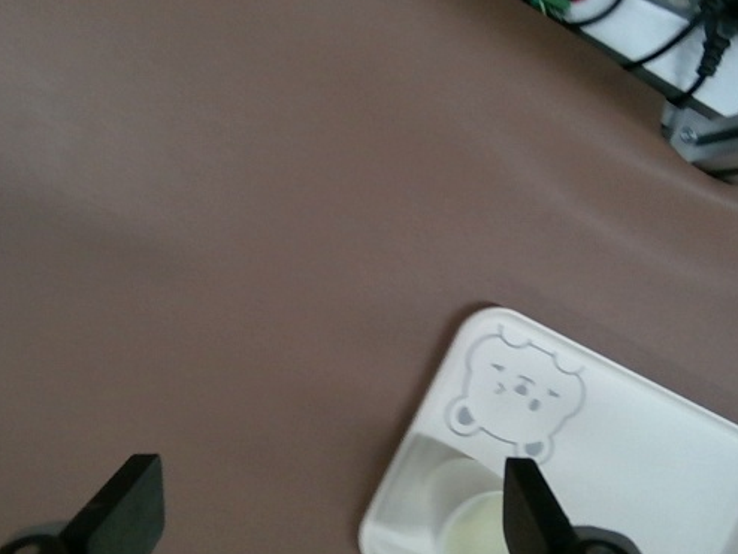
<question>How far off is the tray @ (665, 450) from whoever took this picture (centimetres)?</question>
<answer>46.8 cm.</answer>
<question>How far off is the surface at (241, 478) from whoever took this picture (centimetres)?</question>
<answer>42.5 cm.</answer>
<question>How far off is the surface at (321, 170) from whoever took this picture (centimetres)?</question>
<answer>41.7 cm.</answer>
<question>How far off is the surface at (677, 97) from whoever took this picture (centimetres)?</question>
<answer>45.3 cm.</answer>
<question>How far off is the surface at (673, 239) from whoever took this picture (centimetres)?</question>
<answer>45.9 cm.</answer>
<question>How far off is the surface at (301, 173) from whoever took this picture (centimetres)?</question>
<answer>41.5 cm.</answer>
